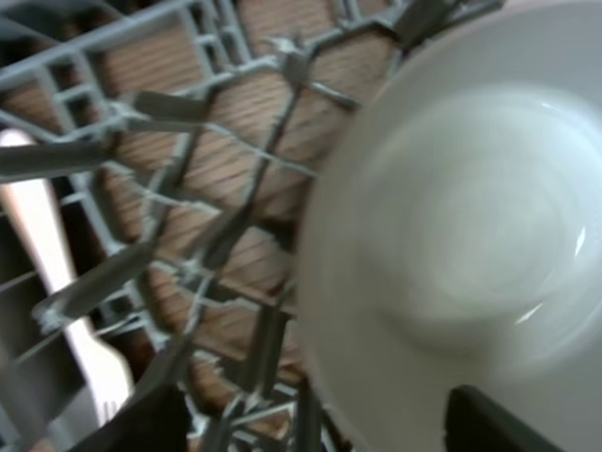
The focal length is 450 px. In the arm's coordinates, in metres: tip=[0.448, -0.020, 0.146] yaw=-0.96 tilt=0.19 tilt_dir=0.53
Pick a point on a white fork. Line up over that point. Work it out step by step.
White fork: at (28, 199)
Spot straight below the gripper: (313, 249)
Gap right in the picture ≈ -0.130 m
Gap up in the picture ≈ 0.030 m
Picture right, in the arm's axes = (cos(yaw), sin(yaw)) = (cos(-0.96), sin(-0.96)) = (0.574, -0.819)
Picture up, in the arm's axes = (-sin(yaw), cos(yaw)) = (0.819, 0.574)
Move = gap right × picture right + gap up × picture up = -0.130 × (0.574, -0.819) + 0.030 × (0.819, 0.574) = (-0.050, 0.124) m
Target = tip + move = (0.448, -0.020) + (-0.050, 0.124) = (0.398, 0.104) m
Length of the move = √((-0.050)² + 0.124²) = 0.134 m
Lined up already (within 0.02 m)? 0.134 ≥ 0.02, so no
